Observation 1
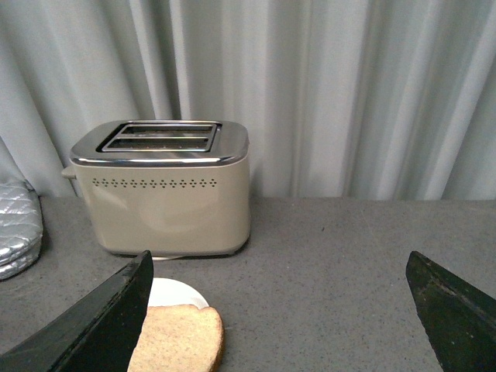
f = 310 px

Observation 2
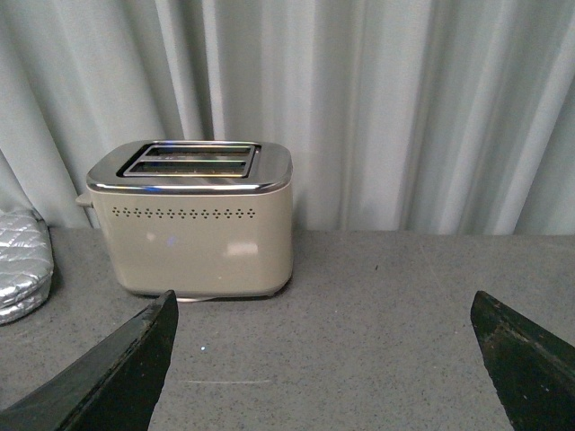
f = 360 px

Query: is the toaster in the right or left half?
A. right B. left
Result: B
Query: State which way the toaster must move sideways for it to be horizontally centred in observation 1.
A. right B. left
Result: A
